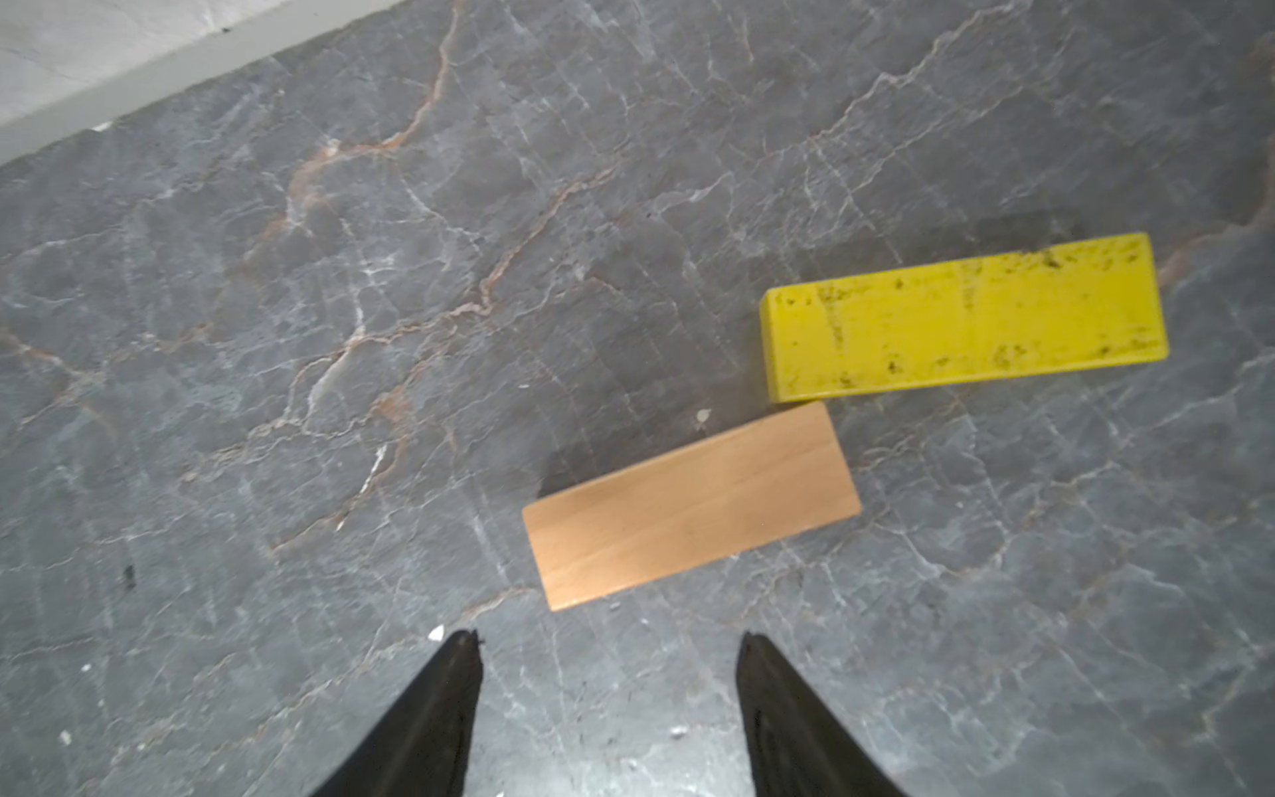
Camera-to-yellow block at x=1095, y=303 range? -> 4.4 in
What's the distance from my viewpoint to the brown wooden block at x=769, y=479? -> 4.7 in
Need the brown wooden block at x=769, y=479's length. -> 3.5 in
